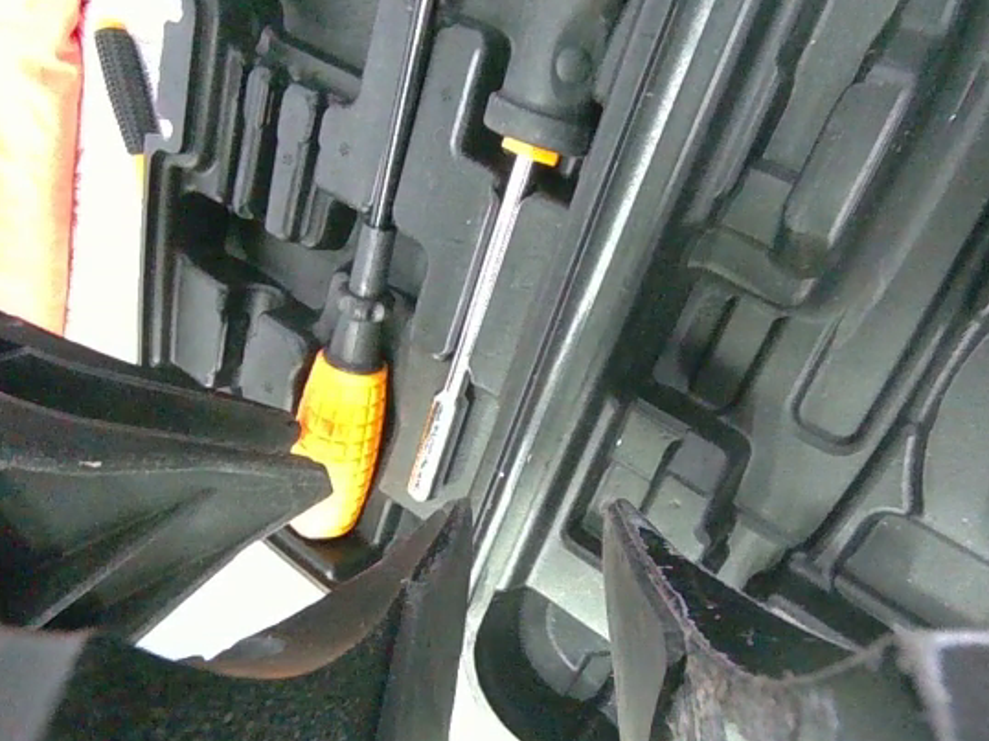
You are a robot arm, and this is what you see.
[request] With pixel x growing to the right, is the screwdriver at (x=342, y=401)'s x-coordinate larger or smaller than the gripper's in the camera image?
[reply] smaller
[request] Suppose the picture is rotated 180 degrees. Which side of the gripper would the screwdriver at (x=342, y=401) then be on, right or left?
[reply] right
